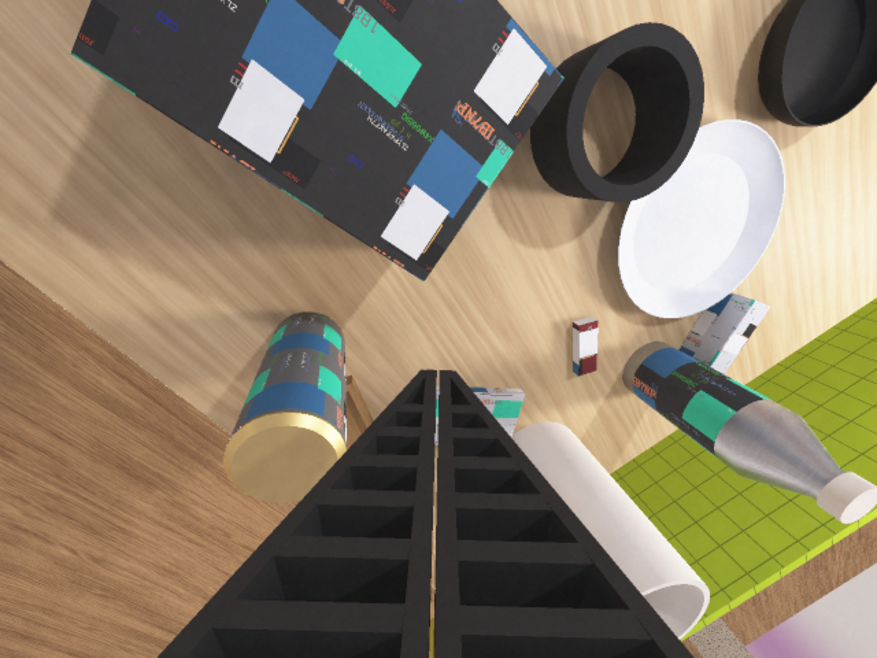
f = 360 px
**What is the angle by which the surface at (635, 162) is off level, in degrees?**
90

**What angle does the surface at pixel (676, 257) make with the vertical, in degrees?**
90

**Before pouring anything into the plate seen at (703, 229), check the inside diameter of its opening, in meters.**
0.16

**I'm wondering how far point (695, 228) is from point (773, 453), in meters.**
0.19

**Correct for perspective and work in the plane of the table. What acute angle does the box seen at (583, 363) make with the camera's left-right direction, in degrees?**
80

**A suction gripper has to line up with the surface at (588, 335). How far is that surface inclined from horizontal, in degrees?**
0

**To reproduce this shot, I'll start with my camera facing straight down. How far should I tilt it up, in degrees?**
27

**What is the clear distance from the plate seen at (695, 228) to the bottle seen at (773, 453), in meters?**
0.03

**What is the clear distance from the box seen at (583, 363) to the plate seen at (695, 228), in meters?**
0.03

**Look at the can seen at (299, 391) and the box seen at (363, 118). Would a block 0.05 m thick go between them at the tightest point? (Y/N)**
Y

